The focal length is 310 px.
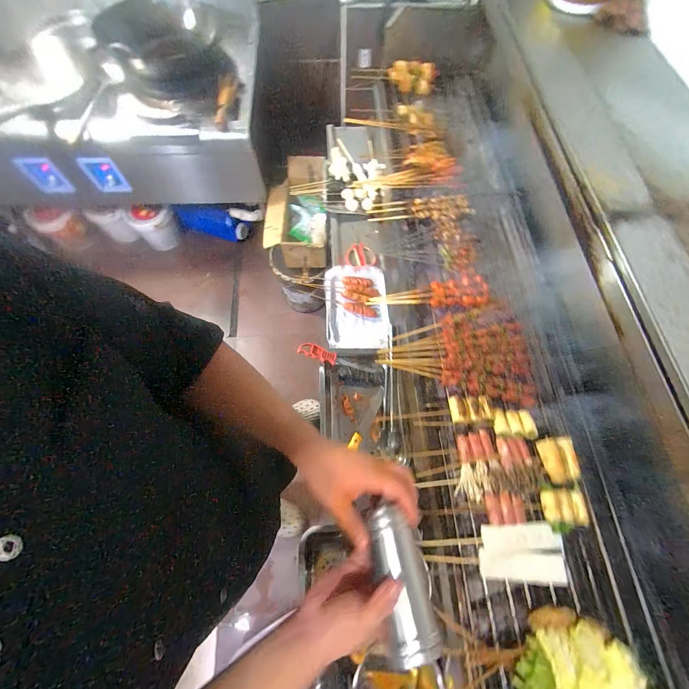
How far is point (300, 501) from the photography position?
1.335 metres

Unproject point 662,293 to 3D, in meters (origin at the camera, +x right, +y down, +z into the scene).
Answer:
(0.506, -0.081, 0.494)

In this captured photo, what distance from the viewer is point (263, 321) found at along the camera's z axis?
1.889 metres

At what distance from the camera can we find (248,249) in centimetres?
193.7

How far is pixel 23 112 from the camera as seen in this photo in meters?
1.180

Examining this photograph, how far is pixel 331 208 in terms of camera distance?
108.4 cm

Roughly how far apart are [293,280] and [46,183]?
1232 millimetres

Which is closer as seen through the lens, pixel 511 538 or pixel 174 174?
pixel 511 538

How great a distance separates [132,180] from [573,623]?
1.960 metres

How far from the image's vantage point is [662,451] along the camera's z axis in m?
0.522

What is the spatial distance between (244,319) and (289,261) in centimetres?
59.1

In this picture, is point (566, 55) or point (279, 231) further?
point (279, 231)

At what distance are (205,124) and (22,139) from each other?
29.61 inches

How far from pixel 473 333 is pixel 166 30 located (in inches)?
66.10

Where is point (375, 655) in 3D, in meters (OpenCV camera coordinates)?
(0.061, 0.611, 0.611)

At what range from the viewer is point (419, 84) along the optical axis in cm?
101.9

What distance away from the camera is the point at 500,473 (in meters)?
0.547

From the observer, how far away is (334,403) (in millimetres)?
810

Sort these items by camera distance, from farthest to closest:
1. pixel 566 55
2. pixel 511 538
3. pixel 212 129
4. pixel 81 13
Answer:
pixel 81 13, pixel 212 129, pixel 566 55, pixel 511 538

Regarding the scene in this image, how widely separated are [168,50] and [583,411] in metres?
1.904

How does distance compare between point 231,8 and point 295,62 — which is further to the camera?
point 295,62

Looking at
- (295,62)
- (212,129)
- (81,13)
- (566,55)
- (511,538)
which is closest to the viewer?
(511,538)

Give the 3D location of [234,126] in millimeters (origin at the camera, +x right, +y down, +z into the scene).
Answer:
(-412, -819, 1169)
